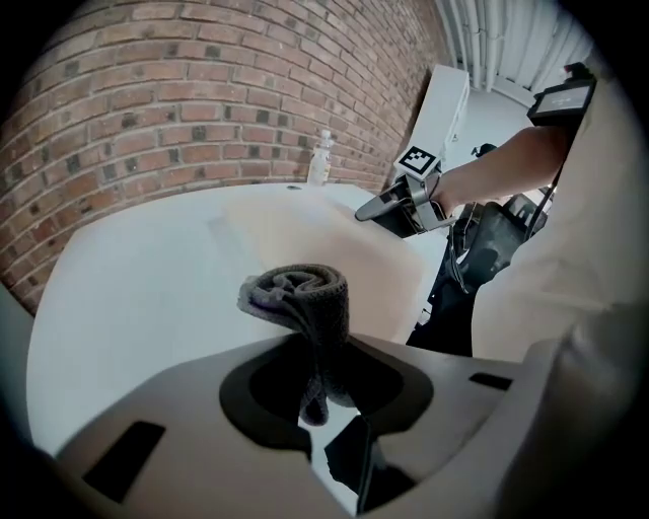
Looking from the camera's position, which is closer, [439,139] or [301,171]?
[301,171]

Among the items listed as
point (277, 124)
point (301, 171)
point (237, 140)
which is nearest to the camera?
point (237, 140)

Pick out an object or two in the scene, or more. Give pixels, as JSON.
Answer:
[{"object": "grey cloth", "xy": [302, 292]}]

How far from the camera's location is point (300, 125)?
1.530 ft

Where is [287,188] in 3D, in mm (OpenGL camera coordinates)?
(-132, 268, -532)

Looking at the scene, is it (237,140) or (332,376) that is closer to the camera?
(332,376)

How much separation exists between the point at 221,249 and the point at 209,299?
0.10m

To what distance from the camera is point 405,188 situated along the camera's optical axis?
0.812 ft

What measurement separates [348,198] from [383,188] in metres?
0.90

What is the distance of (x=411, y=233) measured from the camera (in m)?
0.30

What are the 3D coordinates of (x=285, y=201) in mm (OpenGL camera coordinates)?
(-112, 175, -434)

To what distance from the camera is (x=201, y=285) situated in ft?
0.59

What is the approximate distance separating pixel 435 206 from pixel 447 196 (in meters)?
0.03

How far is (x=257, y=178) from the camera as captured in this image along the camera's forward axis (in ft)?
1.64

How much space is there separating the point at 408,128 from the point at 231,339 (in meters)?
1.62

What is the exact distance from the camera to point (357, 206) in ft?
1.84

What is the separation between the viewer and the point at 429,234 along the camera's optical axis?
0.57m

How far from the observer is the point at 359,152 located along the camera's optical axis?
776 mm
